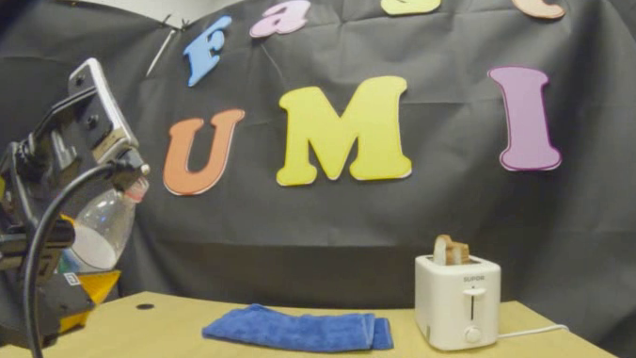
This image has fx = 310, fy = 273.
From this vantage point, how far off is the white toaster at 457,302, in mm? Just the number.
403
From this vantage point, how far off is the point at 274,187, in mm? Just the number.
834
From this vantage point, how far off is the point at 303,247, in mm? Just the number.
752
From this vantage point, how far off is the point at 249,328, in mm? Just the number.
531
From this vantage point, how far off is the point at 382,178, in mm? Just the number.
734
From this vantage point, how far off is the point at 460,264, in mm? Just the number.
495
